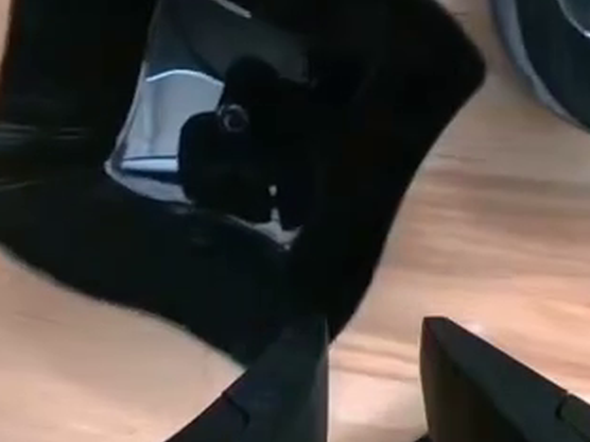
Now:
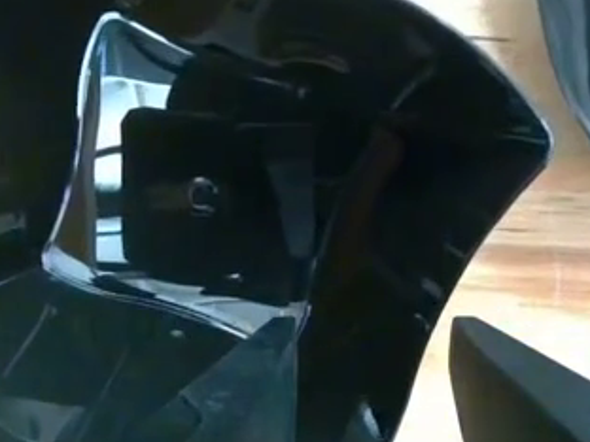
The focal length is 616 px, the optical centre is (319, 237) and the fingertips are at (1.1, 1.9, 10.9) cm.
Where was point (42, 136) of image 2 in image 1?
[121, 63]
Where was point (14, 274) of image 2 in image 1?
[84, 171]
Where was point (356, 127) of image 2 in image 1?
[353, 68]
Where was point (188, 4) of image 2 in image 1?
out of view
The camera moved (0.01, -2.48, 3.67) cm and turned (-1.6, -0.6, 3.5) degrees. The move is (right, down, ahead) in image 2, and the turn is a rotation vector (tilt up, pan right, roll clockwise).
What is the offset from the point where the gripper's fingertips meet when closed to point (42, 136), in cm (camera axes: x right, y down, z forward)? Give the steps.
In image 1: (121, 63)
Lens distortion: small
Corrected for the turn = (121, 63) rotated by (1.6, 0.6, -3.5) degrees = (116, 57)
Disparity in y = 57 − 136 = -79 px
Pixels from centre = 57 − 237 = -180 px
Depth = (focal length × move down − pixels from centre × move ahead) ÷ disparity = (616 × (-2.48) − (-180) × 3.67) ÷ (-79) = (-1527.68 − (-660.6)) ÷ (-79) = -867.08 ÷ (-79) = 11.0 cm
Right of the camera = (x − centre x) × depth ÷ focal length = (42 − 319) × 11.0 ÷ 616 = -4.9 cm
Down from the camera = (y − centre y) × depth ÷ focal length = (136 − 237) × 11.0 ÷ 616 = -1.8 cm
Offset = (right, down, depth) − fingertips = (-4.9, -1.8, 11.0) − (1.1, 1.9, 10.9) = (-6.0, -3.7, 0.1) cm
Between the fingers? no
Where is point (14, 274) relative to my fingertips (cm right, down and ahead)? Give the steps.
In image 1: (84, 171)
Lens distortion: small
Corrected for the turn = (84, 171) rotated by (1.6, 0.6, -3.5) degrees = (87, 168)
Disparity in y = 168 − 274 = -106 px
Pixels from centre = 168 − 237 = -69 px
Depth = (focal length × move down − pixels from centre × move ahead) ÷ disparity = (616 × (-2.48) − (-69) × 3.67) ÷ (-106) = (-1527.68 − (-253.23)) ÷ (-106) = -1274.45 ÷ (-106) = 12.0 cm
Right of the camera = (x − centre x) × depth ÷ focal length = (14 − 319) × 12.0 ÷ 616 = -5.9 cm
Down from the camera = (y − centre y) × depth ÷ focal length = (274 − 237) × 12.0 ÷ 616 = 0.7 cm
Offset = (right, down, depth) − fingertips = (-5.9, 0.7, 12.0) − (1.1, 1.9, 10.9) = (-7.0, -1.2, 1.1) cm
Between the fingers? no
